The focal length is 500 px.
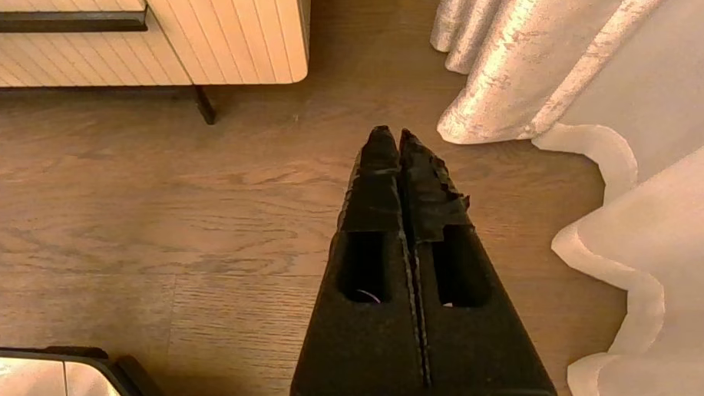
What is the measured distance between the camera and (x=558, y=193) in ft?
2.737

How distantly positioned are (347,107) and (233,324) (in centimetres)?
41.8

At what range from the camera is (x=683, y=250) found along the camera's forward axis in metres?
0.609

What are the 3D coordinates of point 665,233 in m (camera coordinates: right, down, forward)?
(0.377, 0.043, 0.603)

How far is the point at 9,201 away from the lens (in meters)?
0.838

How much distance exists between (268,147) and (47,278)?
409 mm

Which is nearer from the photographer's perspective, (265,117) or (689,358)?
(689,358)

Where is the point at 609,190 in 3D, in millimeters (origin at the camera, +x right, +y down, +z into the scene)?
(412, -13, 798)

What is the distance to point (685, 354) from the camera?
60.7cm

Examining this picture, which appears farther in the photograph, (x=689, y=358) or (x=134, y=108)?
(x=134, y=108)

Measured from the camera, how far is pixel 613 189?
2.589 ft

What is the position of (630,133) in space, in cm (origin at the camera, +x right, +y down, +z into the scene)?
(40.4, -9.4, 72.1)

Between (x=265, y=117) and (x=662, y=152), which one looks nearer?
(x=662, y=152)

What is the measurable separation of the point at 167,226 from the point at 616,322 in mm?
723

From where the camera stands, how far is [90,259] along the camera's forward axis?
2.639 feet

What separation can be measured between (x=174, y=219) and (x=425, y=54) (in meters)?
0.545

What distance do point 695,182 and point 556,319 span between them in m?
0.310

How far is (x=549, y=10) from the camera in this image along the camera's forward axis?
0.534m

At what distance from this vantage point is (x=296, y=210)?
829 mm

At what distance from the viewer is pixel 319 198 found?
0.836 metres

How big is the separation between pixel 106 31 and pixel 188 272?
38.0 centimetres
